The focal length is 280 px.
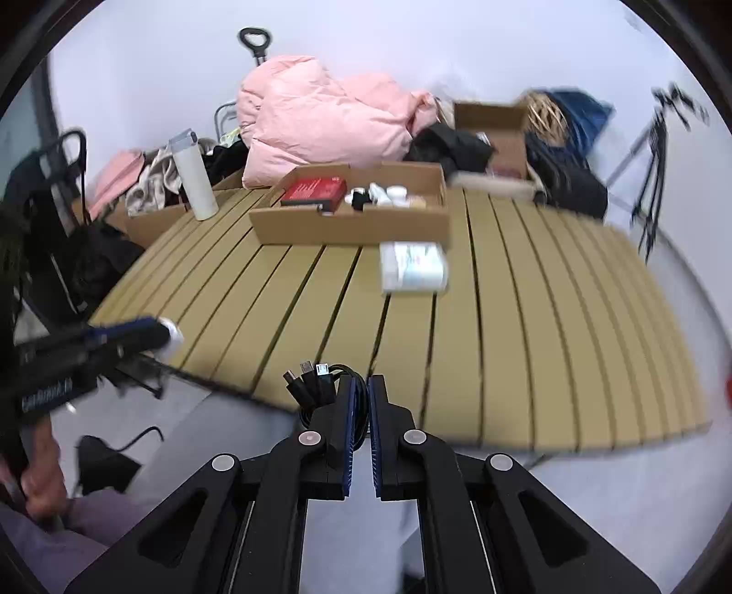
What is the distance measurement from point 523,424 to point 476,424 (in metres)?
0.052

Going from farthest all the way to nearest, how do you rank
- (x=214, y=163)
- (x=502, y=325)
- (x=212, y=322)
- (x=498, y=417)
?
(x=214, y=163) > (x=212, y=322) > (x=502, y=325) > (x=498, y=417)

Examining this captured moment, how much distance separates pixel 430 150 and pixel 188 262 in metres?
0.578

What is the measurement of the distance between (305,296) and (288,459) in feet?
1.024

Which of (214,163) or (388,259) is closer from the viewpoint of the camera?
(388,259)

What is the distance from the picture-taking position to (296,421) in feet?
0.879

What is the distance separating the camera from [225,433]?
24.9 cm

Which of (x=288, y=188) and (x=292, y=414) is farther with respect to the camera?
(x=288, y=188)

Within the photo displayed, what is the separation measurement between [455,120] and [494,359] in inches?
24.90

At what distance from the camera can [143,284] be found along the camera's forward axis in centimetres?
43.3

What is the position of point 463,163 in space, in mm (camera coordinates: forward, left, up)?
(542, -229, 328)

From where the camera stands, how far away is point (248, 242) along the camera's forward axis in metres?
0.472

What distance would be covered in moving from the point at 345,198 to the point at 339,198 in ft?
0.061

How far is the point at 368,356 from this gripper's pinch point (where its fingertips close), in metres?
0.169

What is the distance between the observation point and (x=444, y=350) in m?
0.295

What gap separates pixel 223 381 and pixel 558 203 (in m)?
0.732

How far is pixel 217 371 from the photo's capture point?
29.4 centimetres

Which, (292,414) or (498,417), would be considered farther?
(292,414)

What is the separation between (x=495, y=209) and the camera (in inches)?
19.57

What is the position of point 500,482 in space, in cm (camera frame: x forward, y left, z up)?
(5.2, -3.4, -4.2)

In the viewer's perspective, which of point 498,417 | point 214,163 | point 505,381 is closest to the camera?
point 498,417

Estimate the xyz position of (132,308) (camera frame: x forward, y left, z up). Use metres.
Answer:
(0.388, 0.416, 0.002)

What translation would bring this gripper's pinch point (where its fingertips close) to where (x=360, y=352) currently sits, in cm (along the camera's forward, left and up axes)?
(17.3, 0.2, -1.0)

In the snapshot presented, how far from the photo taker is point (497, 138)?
0.589 m

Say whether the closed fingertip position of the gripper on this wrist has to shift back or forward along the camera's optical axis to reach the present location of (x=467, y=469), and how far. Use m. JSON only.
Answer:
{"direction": "back", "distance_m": 0.066}

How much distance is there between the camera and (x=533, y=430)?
221mm

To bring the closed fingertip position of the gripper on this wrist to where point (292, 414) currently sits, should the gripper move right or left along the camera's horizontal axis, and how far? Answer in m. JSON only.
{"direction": "left", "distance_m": 0.071}
